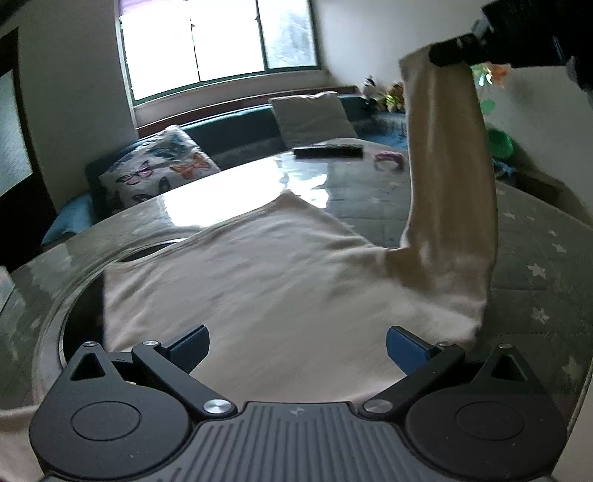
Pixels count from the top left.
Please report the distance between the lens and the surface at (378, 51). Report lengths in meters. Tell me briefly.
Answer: Maybe 1.90 m.
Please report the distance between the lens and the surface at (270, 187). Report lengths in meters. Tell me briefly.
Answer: Maybe 0.47 m.
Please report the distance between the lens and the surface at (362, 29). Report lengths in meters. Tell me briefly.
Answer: Maybe 1.87 m.
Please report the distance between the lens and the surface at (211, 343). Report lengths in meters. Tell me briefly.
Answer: Maybe 0.21 m.
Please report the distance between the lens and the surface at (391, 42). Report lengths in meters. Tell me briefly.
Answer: Maybe 1.72 m.
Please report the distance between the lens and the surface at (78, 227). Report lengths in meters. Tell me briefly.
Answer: Maybe 0.98 m.
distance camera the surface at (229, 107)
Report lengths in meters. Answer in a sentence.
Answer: That's 2.04 m.
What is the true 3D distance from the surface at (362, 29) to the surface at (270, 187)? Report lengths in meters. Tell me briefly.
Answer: Just about 2.56 m.
